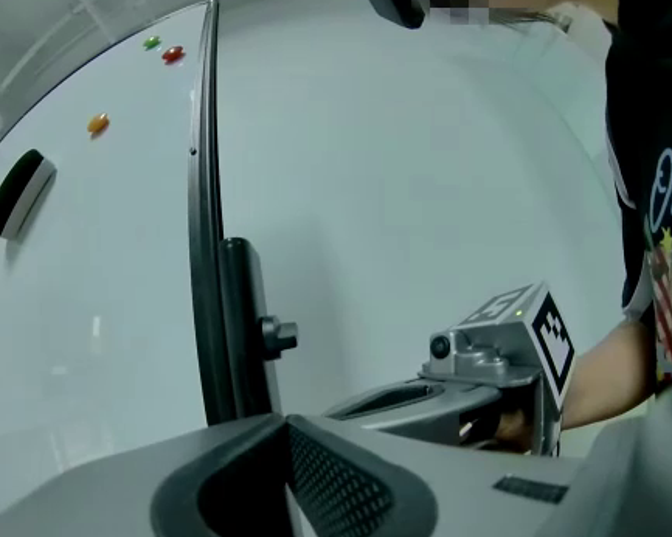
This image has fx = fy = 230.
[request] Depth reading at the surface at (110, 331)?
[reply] 482 mm
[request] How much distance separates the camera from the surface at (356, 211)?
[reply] 635 mm
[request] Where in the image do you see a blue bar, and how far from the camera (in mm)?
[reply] blue bar not visible
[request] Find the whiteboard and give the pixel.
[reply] (69, 291)
